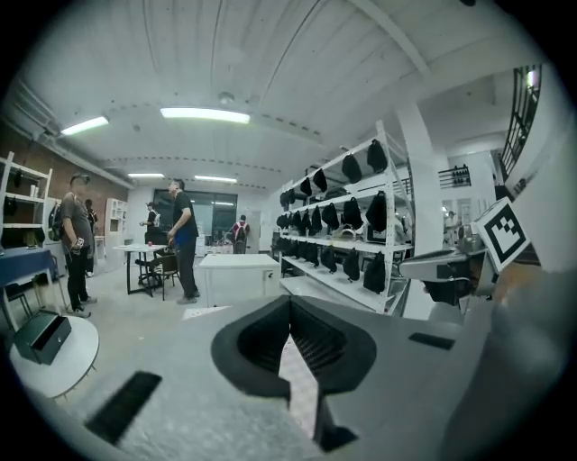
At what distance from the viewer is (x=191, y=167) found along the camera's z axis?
311.1 cm

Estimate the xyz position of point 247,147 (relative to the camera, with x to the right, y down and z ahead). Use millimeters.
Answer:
(-870, -1779, 2581)

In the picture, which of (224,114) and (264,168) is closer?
(224,114)

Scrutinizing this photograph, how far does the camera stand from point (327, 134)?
2.079 m

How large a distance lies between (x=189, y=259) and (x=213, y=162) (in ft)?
8.949

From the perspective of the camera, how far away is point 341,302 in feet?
5.236

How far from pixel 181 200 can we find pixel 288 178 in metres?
3.481

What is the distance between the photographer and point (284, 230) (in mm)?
2404

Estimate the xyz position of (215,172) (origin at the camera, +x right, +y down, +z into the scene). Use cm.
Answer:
(-224.1, -179.0, 373.8)

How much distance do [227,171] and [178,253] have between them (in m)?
3.098

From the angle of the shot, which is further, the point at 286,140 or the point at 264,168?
the point at 264,168

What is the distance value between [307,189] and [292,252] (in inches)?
35.29

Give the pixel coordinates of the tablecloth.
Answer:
[301,384]

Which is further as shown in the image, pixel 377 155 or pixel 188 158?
pixel 188 158

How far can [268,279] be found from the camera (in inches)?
113.14

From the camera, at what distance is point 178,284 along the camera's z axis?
2.077 meters

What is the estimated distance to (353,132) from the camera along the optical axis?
1.919m

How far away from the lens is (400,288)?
88.1cm
